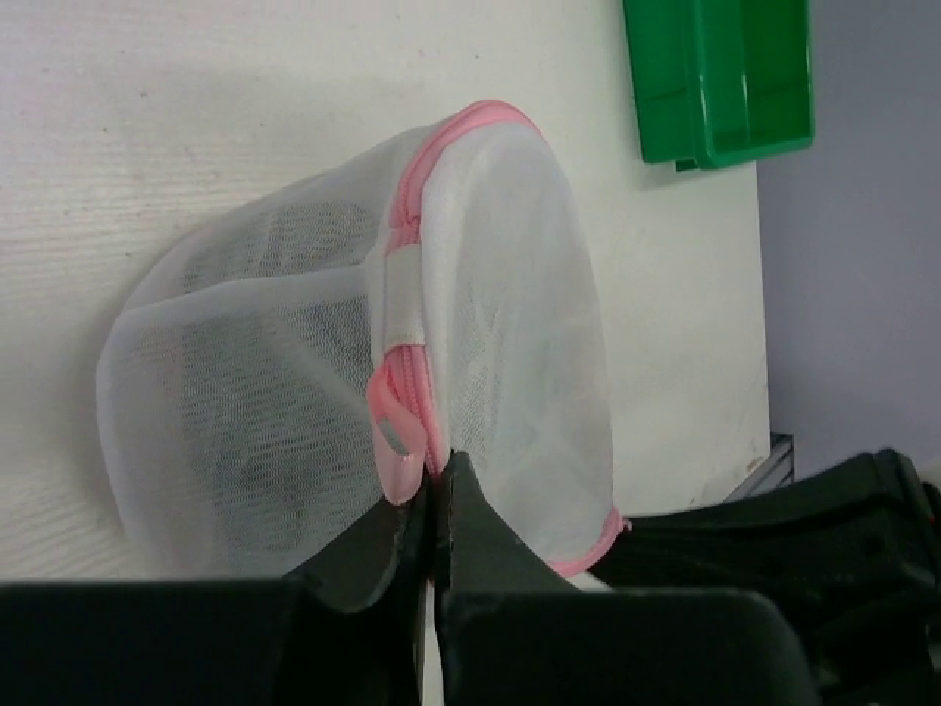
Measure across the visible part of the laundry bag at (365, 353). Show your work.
True size: about 19.1 cm
Opposite edges: (97, 381), (600, 330)
Size in pixels = sqrt((600 - 97)^2 + (381 - 330)^2) = 506 px
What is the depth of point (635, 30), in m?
0.43
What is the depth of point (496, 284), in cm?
18.6
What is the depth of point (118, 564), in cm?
22.5
